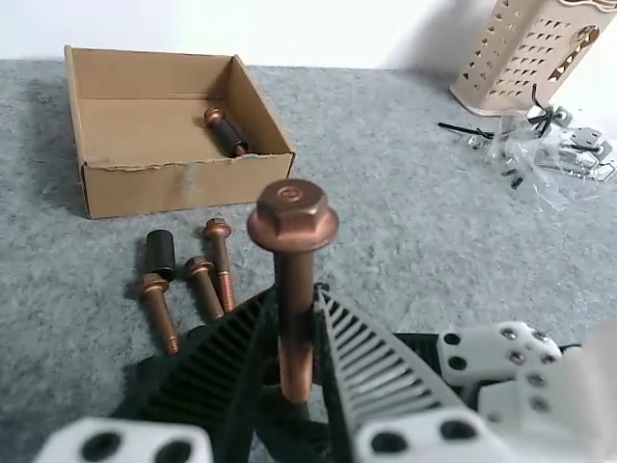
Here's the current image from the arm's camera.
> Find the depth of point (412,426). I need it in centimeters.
~7.3 centimeters
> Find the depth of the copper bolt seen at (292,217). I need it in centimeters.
~9.7 centimeters
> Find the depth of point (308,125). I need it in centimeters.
~46.8 centimeters
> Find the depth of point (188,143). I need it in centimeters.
~39.3 centimeters
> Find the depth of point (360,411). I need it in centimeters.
~7.8 centimeters
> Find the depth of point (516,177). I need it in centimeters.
~50.9 centimeters
